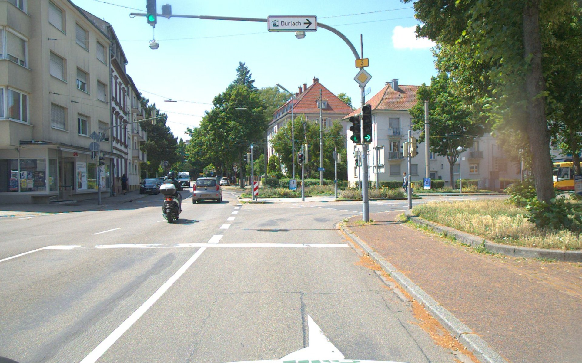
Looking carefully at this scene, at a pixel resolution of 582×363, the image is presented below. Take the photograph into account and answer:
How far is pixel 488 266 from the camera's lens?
7.44 m

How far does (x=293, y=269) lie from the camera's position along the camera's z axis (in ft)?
26.3

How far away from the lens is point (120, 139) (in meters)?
47.7

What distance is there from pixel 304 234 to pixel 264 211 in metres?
8.32

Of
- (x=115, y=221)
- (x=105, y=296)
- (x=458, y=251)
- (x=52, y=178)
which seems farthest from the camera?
(x=52, y=178)

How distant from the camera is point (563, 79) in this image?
16.6 meters

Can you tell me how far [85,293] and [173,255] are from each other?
294 centimetres

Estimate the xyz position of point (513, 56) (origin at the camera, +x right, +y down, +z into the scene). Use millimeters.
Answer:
(4348, -2319, 9749)

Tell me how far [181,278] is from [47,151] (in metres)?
23.7

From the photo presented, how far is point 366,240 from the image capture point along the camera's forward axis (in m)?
11.0

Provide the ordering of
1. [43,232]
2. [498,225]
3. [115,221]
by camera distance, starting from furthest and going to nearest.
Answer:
[115,221] > [43,232] > [498,225]

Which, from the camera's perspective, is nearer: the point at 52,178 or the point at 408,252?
the point at 408,252

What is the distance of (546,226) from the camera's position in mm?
9420

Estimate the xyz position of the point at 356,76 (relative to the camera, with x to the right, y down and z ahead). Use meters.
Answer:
(1.85, -2.97, 14.99)

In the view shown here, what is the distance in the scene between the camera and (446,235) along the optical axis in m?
10.9

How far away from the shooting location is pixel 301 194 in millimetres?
35557

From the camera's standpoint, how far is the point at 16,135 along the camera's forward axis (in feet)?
84.6

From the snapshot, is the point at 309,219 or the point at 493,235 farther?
the point at 309,219

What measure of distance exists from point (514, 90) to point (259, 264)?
6.00 metres

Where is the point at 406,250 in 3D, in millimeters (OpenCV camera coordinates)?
(2137, 1310, 9411)

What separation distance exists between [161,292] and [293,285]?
1.79m

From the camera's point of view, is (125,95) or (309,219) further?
(125,95)

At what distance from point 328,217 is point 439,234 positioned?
7.07 metres
